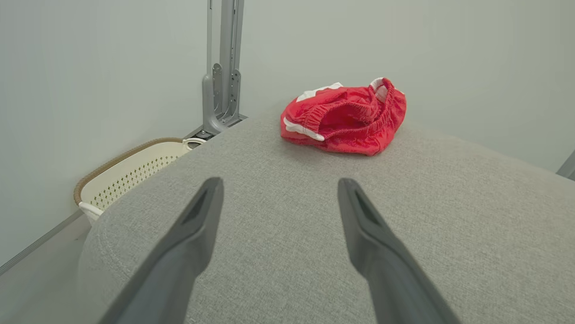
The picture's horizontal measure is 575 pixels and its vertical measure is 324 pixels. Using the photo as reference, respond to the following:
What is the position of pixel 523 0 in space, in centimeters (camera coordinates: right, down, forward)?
(48.1, -33.0, 59.7)

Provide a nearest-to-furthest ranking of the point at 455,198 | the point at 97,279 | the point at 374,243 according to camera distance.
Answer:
the point at 374,243
the point at 97,279
the point at 455,198

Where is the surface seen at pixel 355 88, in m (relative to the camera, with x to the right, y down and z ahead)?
(0.098, -0.105, 0.423)

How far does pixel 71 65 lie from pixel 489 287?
1.980ft

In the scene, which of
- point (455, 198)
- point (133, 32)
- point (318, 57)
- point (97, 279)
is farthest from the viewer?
point (318, 57)

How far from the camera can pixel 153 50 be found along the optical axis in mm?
601

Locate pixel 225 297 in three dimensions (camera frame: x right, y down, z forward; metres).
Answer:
(-0.046, 0.100, 0.206)

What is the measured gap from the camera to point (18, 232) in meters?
0.423

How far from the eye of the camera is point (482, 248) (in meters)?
0.266

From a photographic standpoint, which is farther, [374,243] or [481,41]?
[481,41]

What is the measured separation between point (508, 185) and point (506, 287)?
0.173 meters

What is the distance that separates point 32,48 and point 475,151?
0.654 meters

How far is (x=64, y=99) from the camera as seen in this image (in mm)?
440

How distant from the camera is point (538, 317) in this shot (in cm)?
21.8

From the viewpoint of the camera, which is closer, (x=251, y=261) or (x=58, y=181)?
(x=251, y=261)

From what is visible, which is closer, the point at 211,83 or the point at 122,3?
the point at 122,3

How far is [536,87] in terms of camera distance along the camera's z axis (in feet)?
2.134

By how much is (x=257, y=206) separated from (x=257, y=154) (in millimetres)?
89

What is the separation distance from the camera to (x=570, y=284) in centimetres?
24.7

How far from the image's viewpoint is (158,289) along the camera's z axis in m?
0.065

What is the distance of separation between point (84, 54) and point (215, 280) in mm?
454

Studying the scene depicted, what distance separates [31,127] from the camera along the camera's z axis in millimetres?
403

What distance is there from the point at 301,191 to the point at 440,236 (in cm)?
13.5
